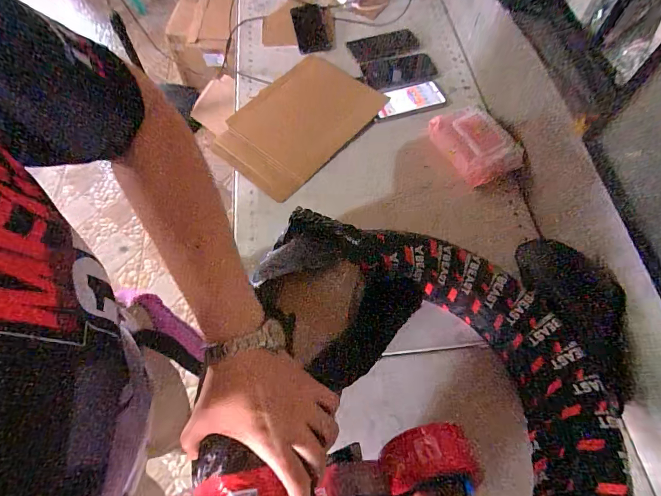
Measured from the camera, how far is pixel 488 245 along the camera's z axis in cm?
66.9

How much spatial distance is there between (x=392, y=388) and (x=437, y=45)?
808 mm

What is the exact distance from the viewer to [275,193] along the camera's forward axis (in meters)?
0.71

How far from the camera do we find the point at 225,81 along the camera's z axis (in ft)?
6.26

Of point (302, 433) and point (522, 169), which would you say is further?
point (522, 169)

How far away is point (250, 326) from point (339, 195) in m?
0.45

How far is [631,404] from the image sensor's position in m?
0.49

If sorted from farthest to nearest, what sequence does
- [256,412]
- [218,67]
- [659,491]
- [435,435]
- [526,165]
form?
1. [218,67]
2. [526,165]
3. [659,491]
4. [435,435]
5. [256,412]

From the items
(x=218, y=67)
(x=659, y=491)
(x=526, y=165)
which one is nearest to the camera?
(x=659, y=491)

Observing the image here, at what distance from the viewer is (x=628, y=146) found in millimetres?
443

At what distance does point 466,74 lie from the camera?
34.17 inches

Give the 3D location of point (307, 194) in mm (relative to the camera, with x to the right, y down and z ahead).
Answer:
(-44, -101, 708)

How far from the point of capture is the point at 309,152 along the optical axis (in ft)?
2.95

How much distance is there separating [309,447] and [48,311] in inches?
8.51

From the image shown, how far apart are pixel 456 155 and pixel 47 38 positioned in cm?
63.4

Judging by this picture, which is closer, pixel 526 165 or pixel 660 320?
pixel 660 320

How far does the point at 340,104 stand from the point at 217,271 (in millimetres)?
652

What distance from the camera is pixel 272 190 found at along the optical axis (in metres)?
0.72

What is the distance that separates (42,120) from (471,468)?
494 mm

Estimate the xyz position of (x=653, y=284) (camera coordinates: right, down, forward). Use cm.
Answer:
(39.6, 4.5, 45.7)

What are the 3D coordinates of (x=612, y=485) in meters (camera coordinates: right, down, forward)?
(0.271, 0.228, 0.358)

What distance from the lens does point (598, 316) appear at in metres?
0.52
